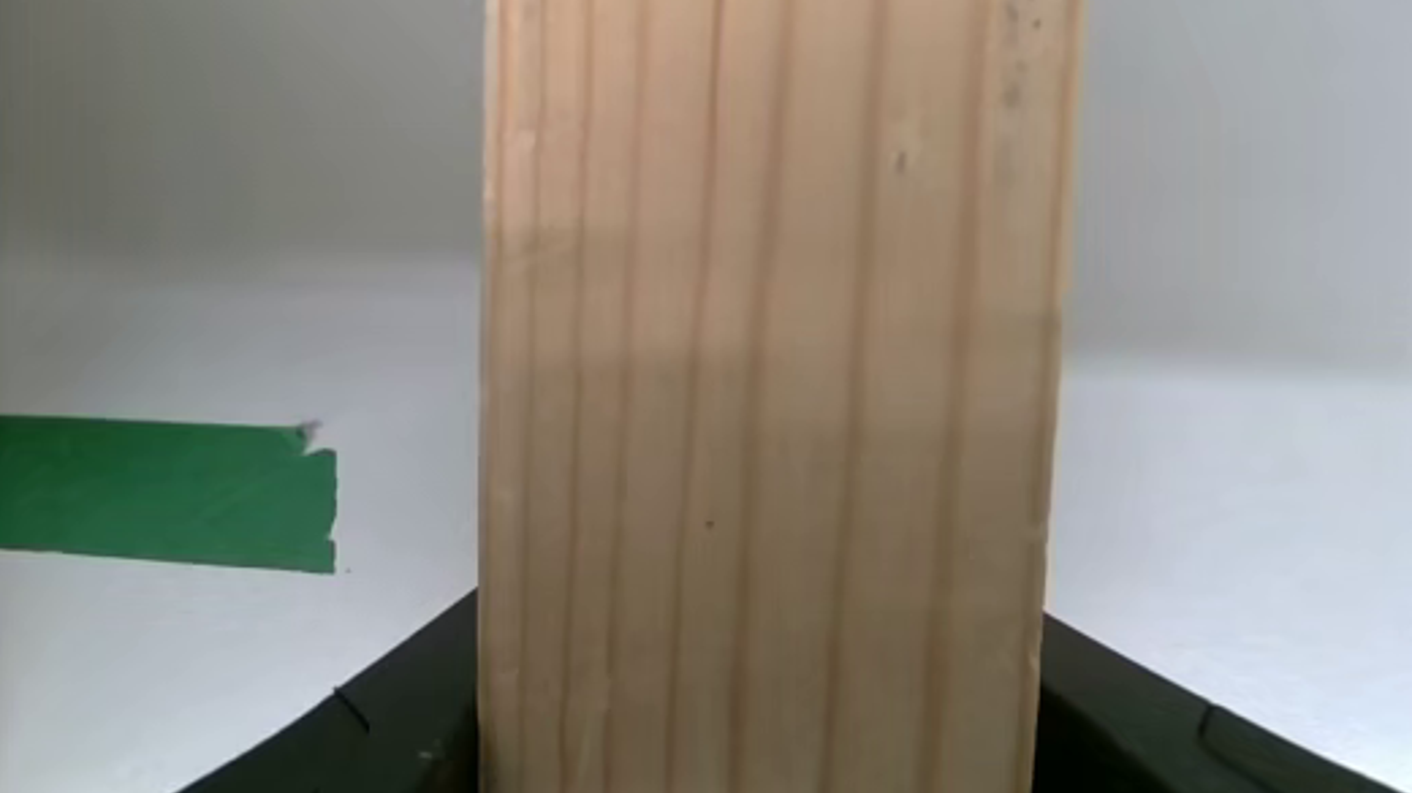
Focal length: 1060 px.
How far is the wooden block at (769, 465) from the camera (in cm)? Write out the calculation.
Real size ≈ 3.8 cm
Edges: (485, 461), (1050, 470)
Size in pixels = √((1050 - 485)² + (470 - 461)²) = 565 px
Depth = focal length · real size / size in pixels = 1060 · 3.8 / 565 = 7.1 cm
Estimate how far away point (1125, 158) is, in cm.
16.1
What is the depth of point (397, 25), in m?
0.18
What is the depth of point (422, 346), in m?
0.18
